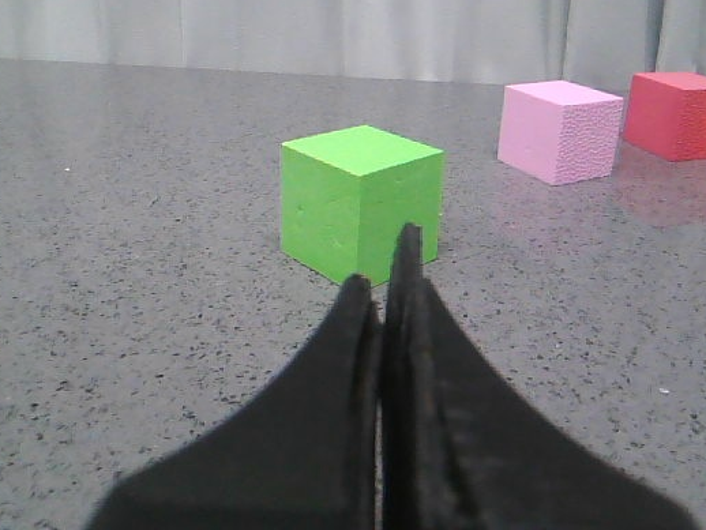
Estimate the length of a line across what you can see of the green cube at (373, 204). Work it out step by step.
Real span ≈ 8.3 cm
Edge pixels: (281, 199), (440, 209)
Apparent span = √((440 - 281)² + (209 - 199)²) = 159 px
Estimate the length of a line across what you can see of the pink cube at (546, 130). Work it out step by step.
Real span ≈ 8.5 cm
Edge pixels: (502, 124), (617, 141)
Apparent span = √((617 - 502)² + (141 - 124)²) = 116 px
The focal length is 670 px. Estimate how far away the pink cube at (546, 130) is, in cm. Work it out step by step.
Distance from the camera = focal length × real span / apparent span = 670 × 8.5 / 116 = 49.1 cm
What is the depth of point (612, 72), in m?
0.797
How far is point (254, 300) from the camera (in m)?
0.315
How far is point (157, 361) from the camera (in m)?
0.268
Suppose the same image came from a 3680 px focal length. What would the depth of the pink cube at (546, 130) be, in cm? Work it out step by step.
Distance from the camera = focal length × real span / apparent span = 3680 × 8.5 / 116 = 269.7 cm
